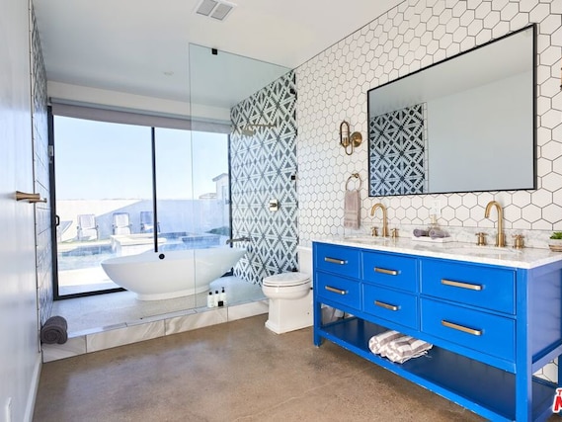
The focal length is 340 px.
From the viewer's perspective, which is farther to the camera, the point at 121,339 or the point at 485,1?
the point at 121,339

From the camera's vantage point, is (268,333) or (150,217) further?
(150,217)

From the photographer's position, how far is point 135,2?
2576 mm

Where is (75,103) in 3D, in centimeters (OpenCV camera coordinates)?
(-245, -128, 411)

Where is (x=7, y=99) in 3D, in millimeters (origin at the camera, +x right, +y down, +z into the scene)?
(-1153, -470, 1457)

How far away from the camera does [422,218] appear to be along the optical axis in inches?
99.2

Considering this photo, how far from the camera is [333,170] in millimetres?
3337

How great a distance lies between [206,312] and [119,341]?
779mm

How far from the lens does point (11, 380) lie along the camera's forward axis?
142cm

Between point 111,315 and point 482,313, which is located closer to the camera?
point 482,313

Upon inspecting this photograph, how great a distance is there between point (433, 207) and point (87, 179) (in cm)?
405

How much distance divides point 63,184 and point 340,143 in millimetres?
3388

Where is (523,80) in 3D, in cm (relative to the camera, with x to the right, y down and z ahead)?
(139, -74, 194)

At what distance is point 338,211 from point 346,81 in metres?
1.20

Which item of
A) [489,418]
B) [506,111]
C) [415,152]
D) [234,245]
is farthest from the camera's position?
[234,245]

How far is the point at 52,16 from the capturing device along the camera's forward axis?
2.74 meters

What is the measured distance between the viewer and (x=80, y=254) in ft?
14.3

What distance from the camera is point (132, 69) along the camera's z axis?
3777 millimetres

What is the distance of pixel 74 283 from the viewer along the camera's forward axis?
14.2 feet

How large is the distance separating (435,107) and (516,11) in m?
0.68

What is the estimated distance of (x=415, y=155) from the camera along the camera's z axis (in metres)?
2.57

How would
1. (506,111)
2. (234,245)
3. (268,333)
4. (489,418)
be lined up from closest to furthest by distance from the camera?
(489,418) → (506,111) → (268,333) → (234,245)

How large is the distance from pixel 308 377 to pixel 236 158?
226 centimetres
